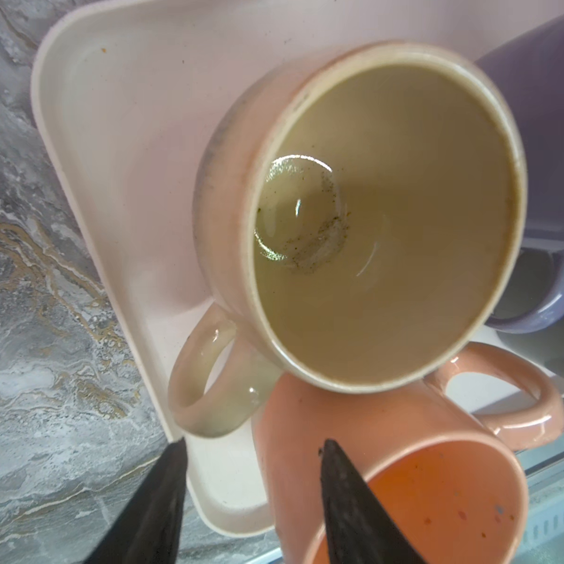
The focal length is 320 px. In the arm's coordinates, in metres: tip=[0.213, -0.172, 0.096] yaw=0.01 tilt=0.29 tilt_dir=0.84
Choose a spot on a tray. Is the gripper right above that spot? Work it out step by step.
Tray: at (143, 71)
Going straight down, the gripper lands at: (244, 431)
Gap right in the image ≈ -0.031 m
Gap up in the image ≈ 0.119 m
Image right, in the arm's axes = (cos(yaw), sin(yaw)) = (cos(0.01), sin(0.01)) = (1.000, 0.010)
Image up, in the arm's axes = (-sin(yaw), cos(yaw)) = (-0.010, 1.000)
Move = gap right × image right + gap up × image up = -0.031 × (1.000, 0.010) + 0.119 × (-0.010, 1.000) = (-0.032, 0.119) m
Goal = tip + move = (0.213, -0.172) + (-0.032, 0.119) = (0.181, -0.053) m
Length of the move = √((-0.032)² + 0.119²) = 0.123 m
Lined up (within 0.02 m)? 0.123 ≥ 0.02, so no
